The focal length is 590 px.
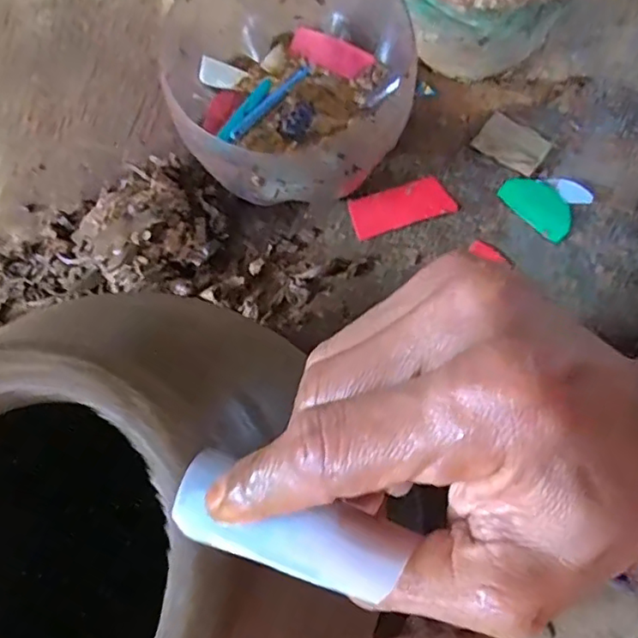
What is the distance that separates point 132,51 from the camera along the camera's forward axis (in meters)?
0.752

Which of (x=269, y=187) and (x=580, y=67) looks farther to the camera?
(x=580, y=67)

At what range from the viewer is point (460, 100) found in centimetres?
69.5

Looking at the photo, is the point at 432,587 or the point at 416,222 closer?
the point at 432,587

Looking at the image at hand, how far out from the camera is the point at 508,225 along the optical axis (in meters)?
0.654

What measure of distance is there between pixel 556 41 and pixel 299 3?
0.298 metres

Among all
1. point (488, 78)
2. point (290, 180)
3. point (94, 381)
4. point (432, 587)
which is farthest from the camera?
point (488, 78)

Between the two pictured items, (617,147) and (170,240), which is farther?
(617,147)

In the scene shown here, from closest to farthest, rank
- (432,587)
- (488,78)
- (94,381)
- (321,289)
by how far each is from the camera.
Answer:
(432,587), (94,381), (321,289), (488,78)

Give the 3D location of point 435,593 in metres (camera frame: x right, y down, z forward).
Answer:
(0.029, 0.070, 0.144)

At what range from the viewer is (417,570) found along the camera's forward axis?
14.5cm

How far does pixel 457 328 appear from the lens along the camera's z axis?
0.144 meters

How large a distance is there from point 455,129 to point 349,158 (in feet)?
0.587

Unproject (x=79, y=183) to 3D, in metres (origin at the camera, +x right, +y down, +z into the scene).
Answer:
(-0.272, -0.151, 0.686)

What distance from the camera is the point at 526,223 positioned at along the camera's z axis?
65.2 cm

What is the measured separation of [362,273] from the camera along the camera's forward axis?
0.637 meters

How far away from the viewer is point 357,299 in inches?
24.79

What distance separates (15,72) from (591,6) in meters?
0.683

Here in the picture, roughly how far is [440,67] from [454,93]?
0.108 ft

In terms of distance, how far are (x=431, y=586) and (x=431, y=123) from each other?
0.615 meters

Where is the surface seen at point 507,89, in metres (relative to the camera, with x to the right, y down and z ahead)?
(0.214, -0.257, 0.697)

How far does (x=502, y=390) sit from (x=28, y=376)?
0.153m

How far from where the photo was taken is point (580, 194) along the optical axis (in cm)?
64.8
